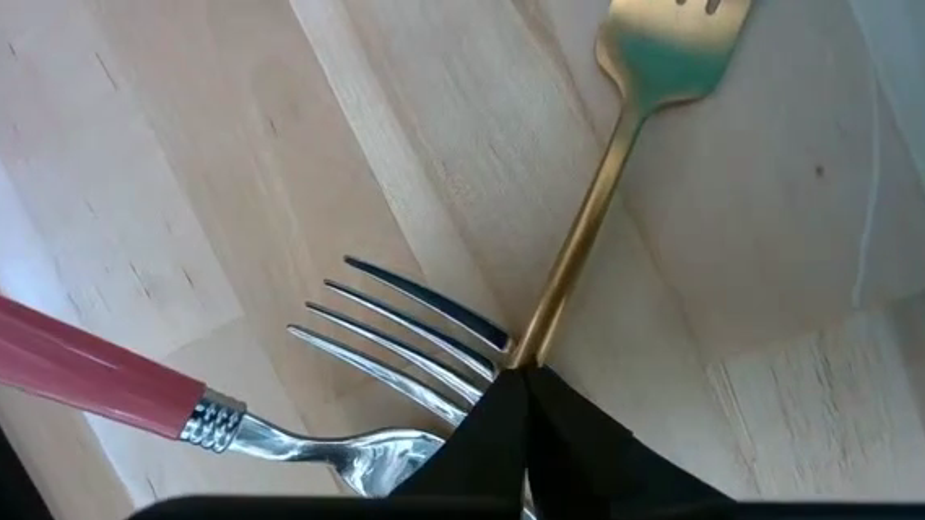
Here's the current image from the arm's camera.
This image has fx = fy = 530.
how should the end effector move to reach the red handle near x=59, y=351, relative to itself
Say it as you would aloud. eight centimetres left, two centimetres up, two centimetres back
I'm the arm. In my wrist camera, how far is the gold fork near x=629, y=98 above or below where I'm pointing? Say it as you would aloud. six centimetres up
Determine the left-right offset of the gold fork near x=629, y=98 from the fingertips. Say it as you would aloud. two centimetres right
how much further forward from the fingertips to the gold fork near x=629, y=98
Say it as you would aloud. one centimetre
